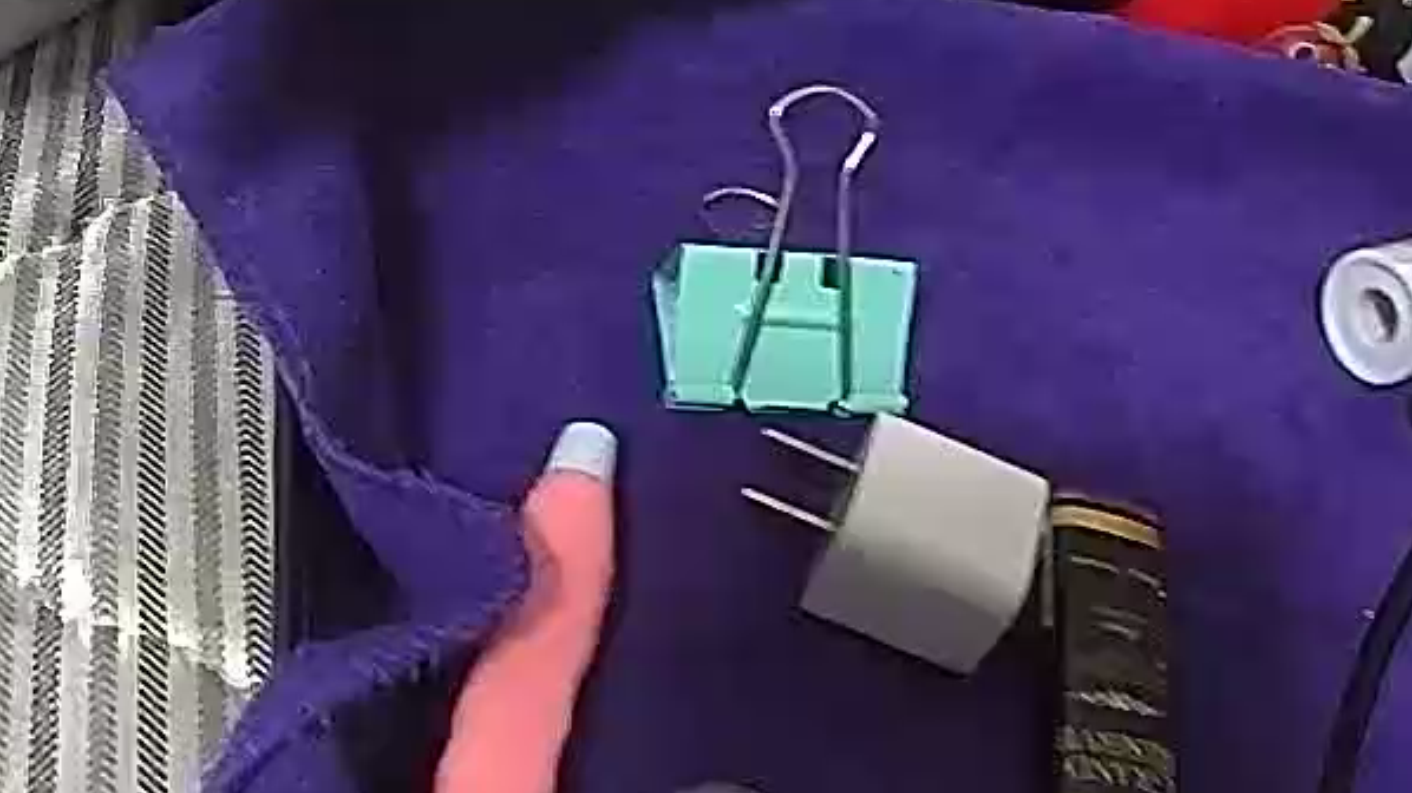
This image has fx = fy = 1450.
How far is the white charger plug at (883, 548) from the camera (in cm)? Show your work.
Physical size ≈ 3.2 cm
Endpoints: (851, 629), (931, 430)
Apparent size = √((931 − 851)² + (629 − 430)²) = 214 px
Depth = focal length × physical size ÷ apparent size = 1450 × 3.2 ÷ 214 = 21.7 cm
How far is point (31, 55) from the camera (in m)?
0.276
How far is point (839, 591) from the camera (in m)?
0.210
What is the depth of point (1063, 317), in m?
0.267
